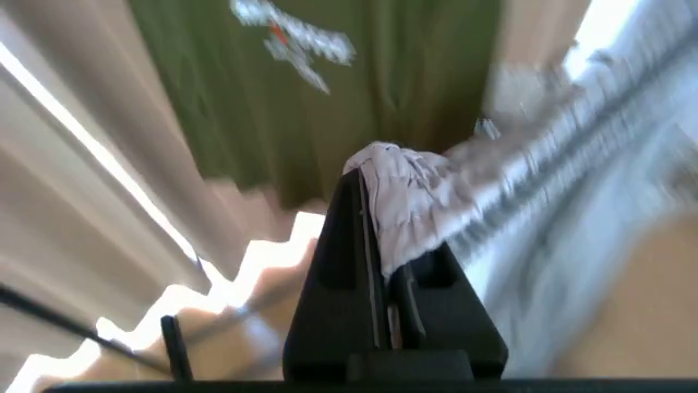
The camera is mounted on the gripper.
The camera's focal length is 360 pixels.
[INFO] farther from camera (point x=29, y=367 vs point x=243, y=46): point x=29, y=367
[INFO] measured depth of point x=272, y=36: 43.0 cm
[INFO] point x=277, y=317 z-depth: 98.3 cm
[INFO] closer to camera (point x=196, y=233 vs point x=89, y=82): point x=89, y=82
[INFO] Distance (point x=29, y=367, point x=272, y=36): 110.2 cm
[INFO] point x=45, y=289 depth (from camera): 73.4 cm
